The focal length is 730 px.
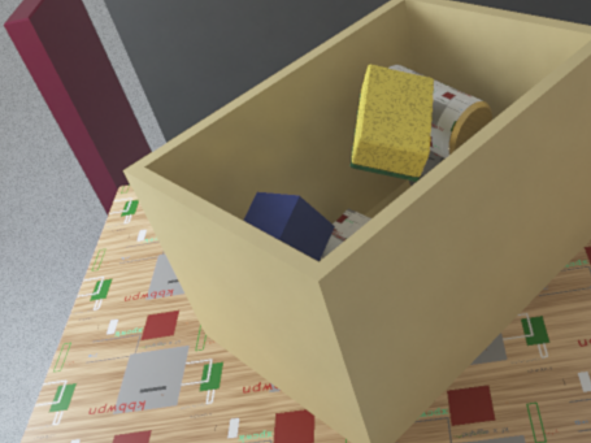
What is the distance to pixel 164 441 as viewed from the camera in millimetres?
697

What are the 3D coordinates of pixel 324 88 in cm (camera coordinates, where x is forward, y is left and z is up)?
(77.3, -3.0, 13.9)

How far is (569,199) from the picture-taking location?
69.2 centimetres

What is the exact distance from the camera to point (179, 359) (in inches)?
30.61

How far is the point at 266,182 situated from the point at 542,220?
0.280 metres

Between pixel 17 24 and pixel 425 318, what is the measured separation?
1459mm

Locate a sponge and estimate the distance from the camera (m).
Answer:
(394, 124), 0.648 m

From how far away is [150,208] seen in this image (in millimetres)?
674

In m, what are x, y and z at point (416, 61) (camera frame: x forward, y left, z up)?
(0.851, -0.141, 0.186)

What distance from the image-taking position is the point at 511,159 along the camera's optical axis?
0.596 metres

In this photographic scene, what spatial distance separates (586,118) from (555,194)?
2.91 inches

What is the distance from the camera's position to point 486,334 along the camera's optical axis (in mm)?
673

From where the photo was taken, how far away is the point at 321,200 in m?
0.827

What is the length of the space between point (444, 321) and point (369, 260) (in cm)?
13.7

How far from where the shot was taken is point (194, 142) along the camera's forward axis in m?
0.689

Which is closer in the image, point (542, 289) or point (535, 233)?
point (535, 233)

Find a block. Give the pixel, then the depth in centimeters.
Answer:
(291, 222), 63.6 centimeters
